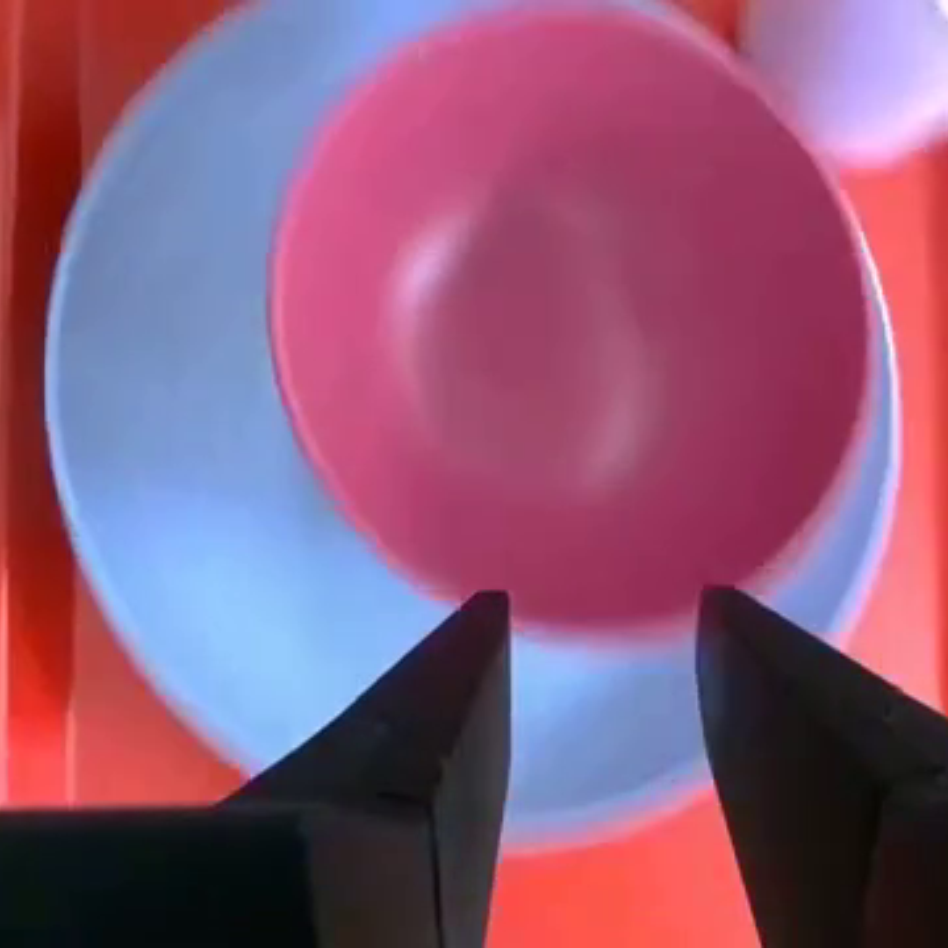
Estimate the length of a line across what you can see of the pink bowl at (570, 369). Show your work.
Real size ≈ 14.2 cm
Opposite edges: (390, 53), (741, 579)
Size in the image = √((741 - 390)² + (579 - 53)²) = 632 px
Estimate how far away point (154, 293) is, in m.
0.225
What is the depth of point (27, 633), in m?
0.217
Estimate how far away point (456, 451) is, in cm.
23.0
